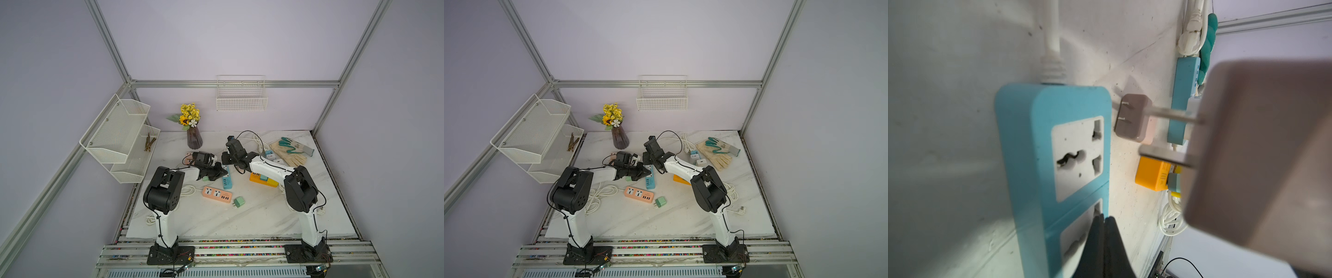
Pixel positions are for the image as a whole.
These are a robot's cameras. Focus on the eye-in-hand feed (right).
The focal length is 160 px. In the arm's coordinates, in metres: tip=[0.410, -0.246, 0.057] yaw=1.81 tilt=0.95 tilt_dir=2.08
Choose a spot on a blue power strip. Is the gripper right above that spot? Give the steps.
Blue power strip: at (1031, 144)
Going straight down, the gripper lands at: (1097, 219)
Offset right in the picture ≈ -0.036 m
Offset up in the picture ≈ 0.056 m
Picture right, in the arm's axes = (cos(yaw), sin(yaw)) = (cos(1.81), sin(1.81)) = (-0.237, 0.972)
Picture up, in the arm's axes = (-sin(yaw), cos(yaw)) = (-0.972, -0.237)
Move = offset right · picture right + offset up · picture up = -0.036 · (-0.237, 0.972) + 0.056 · (-0.972, -0.237) = (-0.046, -0.048) m
New position = tip + move = (0.410, -0.246) + (-0.046, -0.048) = (0.364, -0.294) m
Length of the move = √((-0.046)² + (-0.048)²) = 0.066 m
Lined up (within 0.02 m)? 0.066 ≥ 0.02, so no
